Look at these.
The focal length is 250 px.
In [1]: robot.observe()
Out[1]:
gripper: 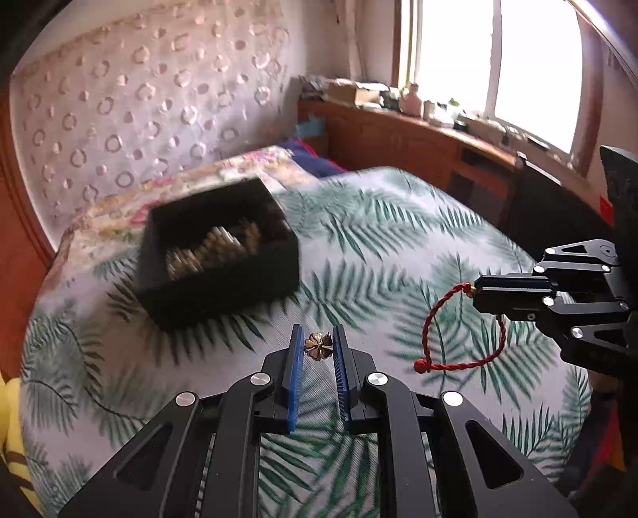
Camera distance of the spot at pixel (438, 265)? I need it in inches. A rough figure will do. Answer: 9
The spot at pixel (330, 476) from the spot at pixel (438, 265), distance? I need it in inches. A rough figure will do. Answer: 9
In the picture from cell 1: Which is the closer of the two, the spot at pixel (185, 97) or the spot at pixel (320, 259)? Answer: spot at pixel (320, 259)
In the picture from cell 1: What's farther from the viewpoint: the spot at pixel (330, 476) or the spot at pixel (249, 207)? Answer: spot at pixel (249, 207)
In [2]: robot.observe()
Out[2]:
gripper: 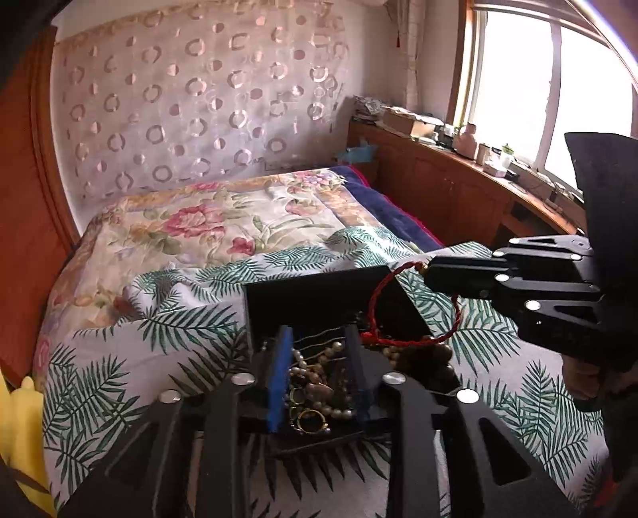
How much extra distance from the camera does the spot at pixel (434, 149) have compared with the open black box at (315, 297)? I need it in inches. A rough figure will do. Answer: 42
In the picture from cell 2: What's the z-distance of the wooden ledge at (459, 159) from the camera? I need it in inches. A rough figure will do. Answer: 45
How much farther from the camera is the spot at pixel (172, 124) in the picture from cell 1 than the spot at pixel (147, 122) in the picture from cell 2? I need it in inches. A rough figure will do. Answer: 8
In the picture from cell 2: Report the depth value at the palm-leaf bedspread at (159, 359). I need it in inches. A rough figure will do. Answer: 7
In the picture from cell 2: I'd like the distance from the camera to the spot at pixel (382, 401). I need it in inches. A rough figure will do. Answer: 3
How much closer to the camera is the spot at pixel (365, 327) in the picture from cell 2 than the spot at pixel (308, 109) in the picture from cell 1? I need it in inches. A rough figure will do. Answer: 61
